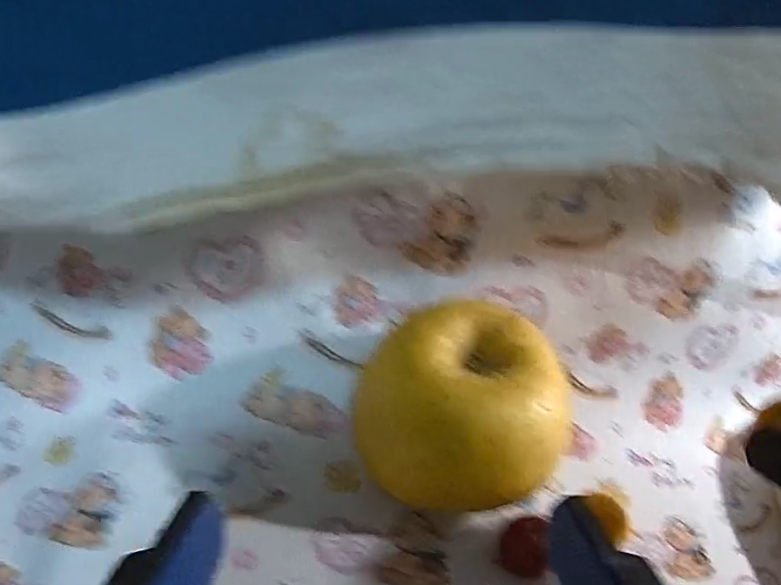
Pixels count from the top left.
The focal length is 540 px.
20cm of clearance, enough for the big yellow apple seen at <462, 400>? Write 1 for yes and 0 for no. 1
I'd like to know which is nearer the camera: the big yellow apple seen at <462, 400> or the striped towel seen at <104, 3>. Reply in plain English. The striped towel is closest.
